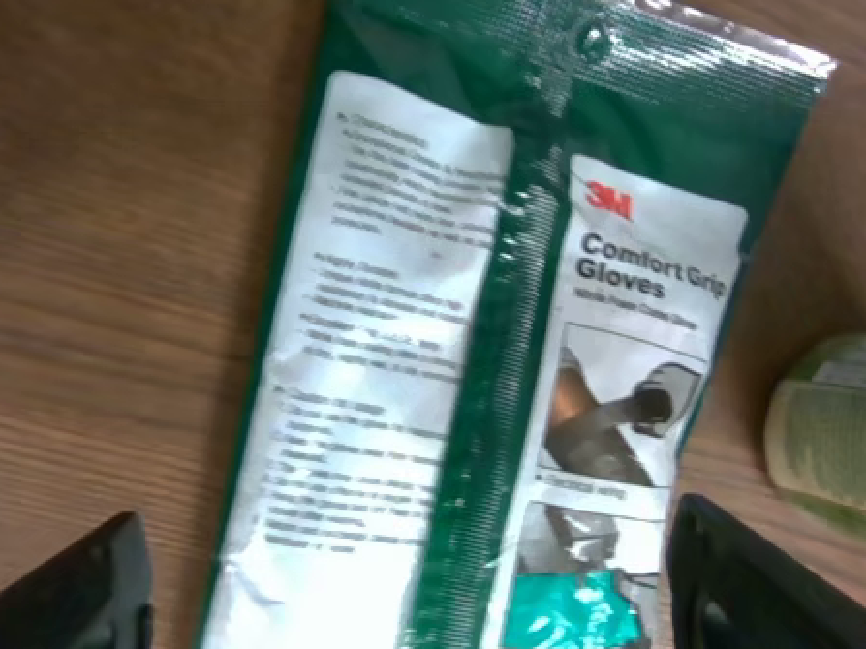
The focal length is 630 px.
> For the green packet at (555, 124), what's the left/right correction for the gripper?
Should be 4.4 cm right.
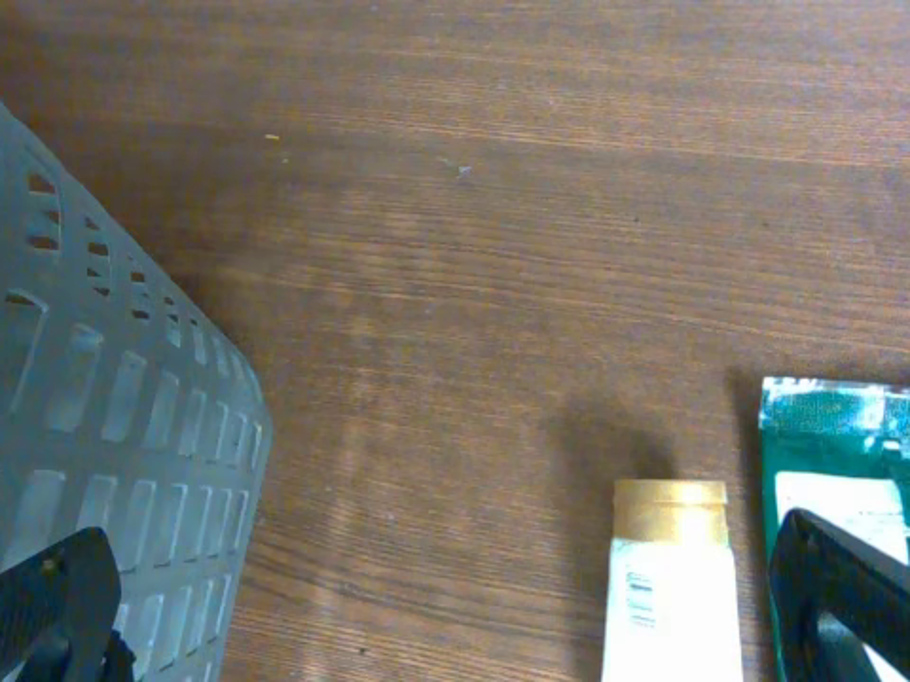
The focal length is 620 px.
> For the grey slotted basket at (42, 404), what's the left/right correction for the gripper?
Should be 9.2 cm left.
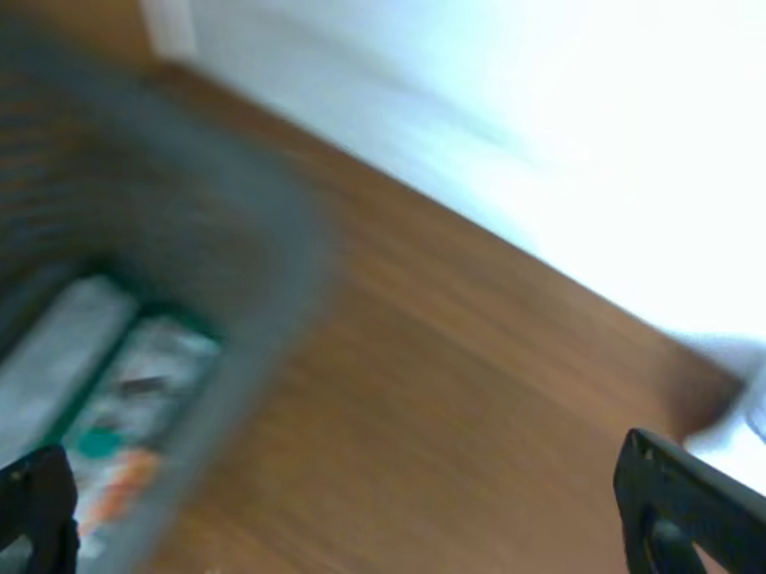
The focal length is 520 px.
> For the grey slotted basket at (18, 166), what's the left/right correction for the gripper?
Should be 24.4 cm left.
